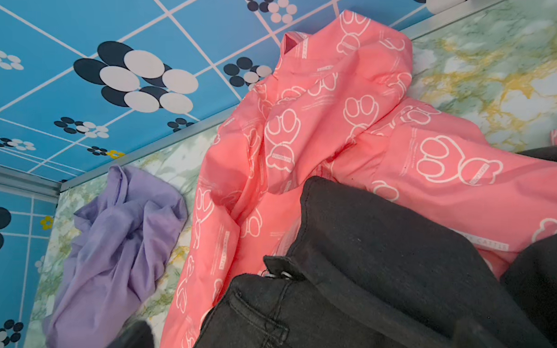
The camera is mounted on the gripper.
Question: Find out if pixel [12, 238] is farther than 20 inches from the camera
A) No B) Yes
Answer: B

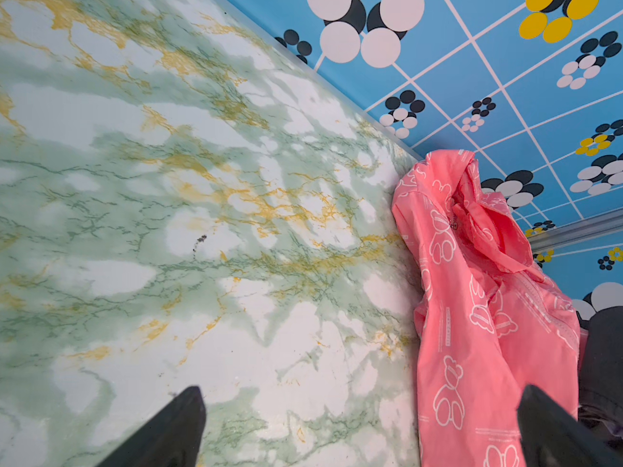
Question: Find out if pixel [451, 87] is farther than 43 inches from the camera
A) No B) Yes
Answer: A

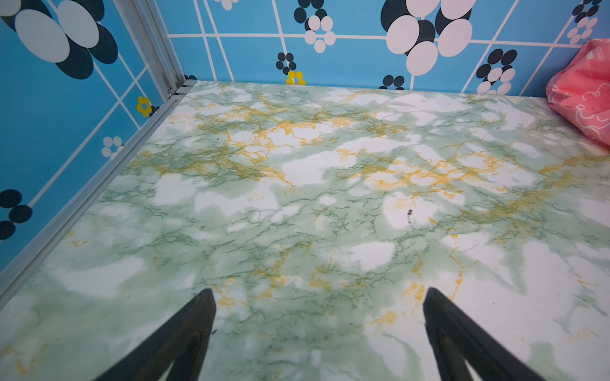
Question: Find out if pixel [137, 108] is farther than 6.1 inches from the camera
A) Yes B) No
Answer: A

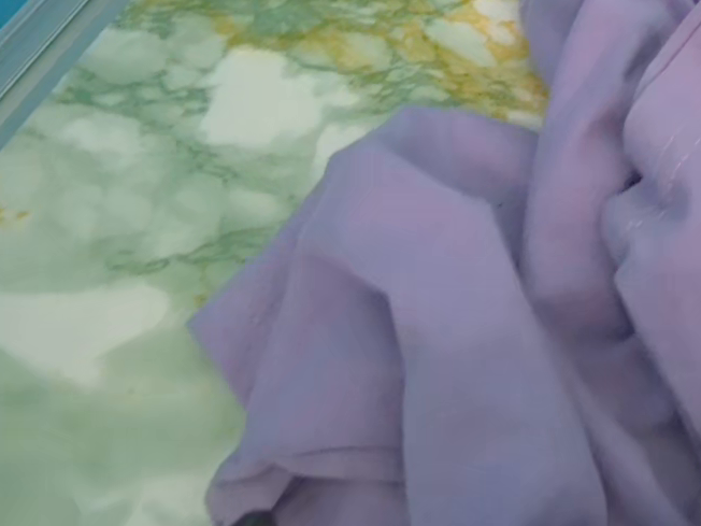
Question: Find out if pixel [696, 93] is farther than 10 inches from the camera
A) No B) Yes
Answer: A

